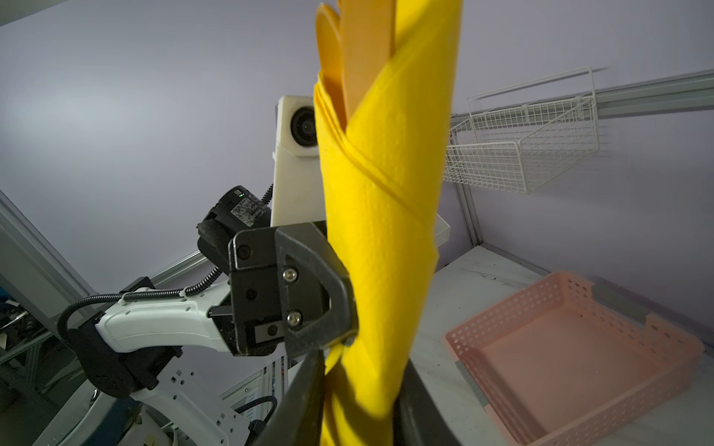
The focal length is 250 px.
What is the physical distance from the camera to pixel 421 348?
61.1cm

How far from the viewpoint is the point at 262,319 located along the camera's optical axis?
0.147 metres

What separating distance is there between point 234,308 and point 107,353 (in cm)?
33.2

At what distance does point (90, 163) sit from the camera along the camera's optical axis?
55.9 cm

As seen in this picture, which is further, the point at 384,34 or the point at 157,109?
the point at 157,109

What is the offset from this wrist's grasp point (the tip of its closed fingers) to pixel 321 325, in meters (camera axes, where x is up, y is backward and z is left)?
(0.009, -0.006, 0.011)

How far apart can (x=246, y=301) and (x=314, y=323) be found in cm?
5.8

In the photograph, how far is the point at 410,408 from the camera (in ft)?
0.210

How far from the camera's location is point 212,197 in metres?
0.640

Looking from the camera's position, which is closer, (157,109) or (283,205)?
(283,205)

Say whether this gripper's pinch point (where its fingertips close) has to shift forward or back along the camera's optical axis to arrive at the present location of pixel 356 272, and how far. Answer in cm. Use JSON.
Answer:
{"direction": "back", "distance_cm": 2.3}

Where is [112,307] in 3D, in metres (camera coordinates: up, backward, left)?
(-0.113, -0.327, 0.314)

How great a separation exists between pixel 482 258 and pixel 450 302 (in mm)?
190

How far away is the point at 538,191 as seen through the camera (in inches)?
22.65

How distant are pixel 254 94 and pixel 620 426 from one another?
87.7cm

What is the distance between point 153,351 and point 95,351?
62 millimetres

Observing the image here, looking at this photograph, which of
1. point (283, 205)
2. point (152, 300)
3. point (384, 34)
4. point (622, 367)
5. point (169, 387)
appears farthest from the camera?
point (622, 367)

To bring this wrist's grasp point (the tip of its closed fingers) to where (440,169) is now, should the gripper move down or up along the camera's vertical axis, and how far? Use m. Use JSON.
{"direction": "up", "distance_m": 0.061}

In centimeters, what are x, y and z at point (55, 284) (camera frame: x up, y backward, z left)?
(-14.6, -56.5, 67.2)

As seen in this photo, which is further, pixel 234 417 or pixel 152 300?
pixel 234 417

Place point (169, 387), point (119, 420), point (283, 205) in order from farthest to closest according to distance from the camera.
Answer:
point (119, 420) > point (169, 387) > point (283, 205)

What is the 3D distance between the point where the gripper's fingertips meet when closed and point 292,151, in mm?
107

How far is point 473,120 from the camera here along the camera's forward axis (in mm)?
636

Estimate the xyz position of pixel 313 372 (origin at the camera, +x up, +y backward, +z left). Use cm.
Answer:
(-4.6, -7.8, 1.2)

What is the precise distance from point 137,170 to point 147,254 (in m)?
0.198

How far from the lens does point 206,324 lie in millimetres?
271

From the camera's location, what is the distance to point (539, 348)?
1.623 feet
